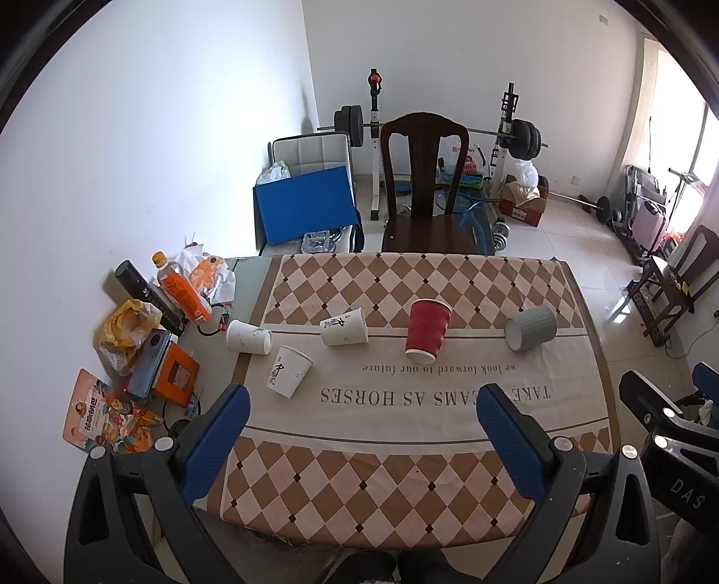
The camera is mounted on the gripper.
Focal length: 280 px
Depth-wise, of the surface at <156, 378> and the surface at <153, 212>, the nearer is the surface at <156, 378>.
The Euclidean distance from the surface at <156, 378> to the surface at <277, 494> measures 32.4 cm.
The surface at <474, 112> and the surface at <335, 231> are 167.3 cm apart.
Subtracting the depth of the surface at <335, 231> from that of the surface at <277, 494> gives -86.5 cm.
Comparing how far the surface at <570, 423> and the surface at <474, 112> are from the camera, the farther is the surface at <474, 112>.
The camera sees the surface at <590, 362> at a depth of 49.3 cm.
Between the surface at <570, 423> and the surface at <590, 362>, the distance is 17.7 cm.
